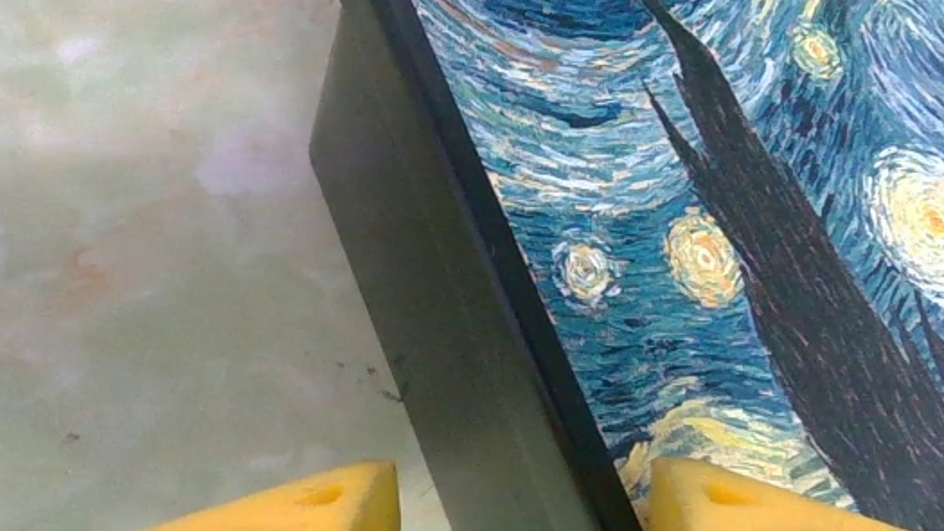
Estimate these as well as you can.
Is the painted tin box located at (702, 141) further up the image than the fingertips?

Yes.

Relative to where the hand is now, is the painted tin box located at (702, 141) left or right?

Pretty sure it's right.

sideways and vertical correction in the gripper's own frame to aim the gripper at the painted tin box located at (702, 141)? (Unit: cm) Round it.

Move the gripper 3cm right and 3cm up.

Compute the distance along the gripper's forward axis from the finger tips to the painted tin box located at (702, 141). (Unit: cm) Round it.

4cm from the fingertips.

